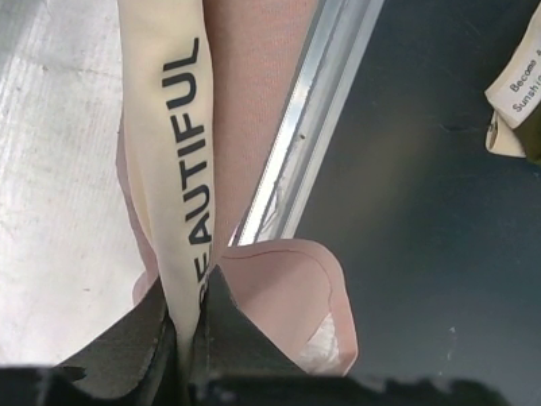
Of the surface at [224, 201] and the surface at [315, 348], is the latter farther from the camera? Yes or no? Yes
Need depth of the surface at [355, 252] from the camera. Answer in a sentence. It's roughly 42 centimetres from the lens.
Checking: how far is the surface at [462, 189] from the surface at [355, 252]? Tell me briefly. Around 10 centimetres, point to point.
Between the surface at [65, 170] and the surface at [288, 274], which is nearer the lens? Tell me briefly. Closer: the surface at [288, 274]
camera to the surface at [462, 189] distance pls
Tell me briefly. 44 centimetres from the camera.
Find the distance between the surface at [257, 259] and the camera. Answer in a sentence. That's 19 centimetres.
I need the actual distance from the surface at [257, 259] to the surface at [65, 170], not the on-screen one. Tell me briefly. 20 centimetres or so.
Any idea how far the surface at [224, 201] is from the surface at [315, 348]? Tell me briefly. Best guess: 11 centimetres.
